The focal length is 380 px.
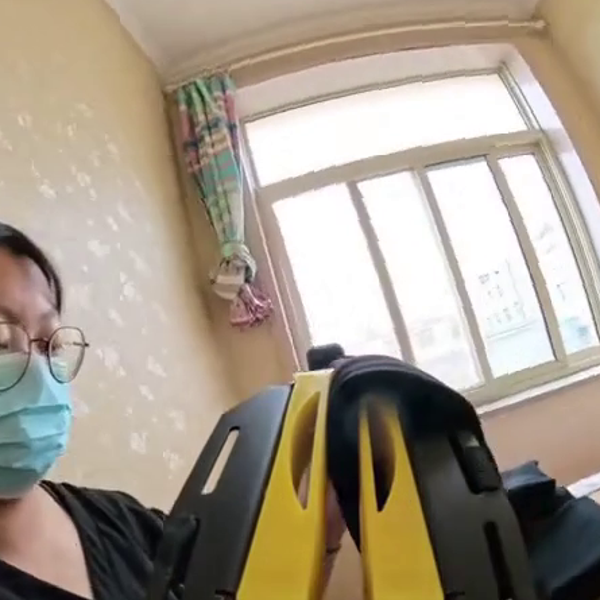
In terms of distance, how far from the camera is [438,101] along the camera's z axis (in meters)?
2.135

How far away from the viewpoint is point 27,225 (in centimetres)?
74.1

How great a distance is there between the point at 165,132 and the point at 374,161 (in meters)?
1.138

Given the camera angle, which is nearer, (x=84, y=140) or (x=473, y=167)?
(x=84, y=140)

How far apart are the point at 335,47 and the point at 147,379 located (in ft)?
6.845

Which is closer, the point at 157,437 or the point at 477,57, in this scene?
the point at 157,437

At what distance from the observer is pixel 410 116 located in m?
2.131

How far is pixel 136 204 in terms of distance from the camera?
1.356 metres

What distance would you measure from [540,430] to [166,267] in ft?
5.779

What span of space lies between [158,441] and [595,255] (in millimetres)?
2249

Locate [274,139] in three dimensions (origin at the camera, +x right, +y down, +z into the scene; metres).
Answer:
(-0.165, -0.970, 2.227)

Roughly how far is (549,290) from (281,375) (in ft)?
4.882

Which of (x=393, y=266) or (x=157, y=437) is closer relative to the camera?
(x=157, y=437)

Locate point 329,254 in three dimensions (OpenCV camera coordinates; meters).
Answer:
(0.150, -0.240, 1.969)

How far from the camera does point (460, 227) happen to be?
191.2cm

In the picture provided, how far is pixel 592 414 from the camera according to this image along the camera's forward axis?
1.387m

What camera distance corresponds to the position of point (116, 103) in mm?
1406

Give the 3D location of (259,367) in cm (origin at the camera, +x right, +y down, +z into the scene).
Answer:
(-18.9, 30.3, 171.2)

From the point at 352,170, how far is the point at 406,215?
39.3 cm

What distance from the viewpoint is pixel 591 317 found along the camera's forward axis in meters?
1.707

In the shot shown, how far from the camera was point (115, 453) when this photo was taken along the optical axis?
0.755m
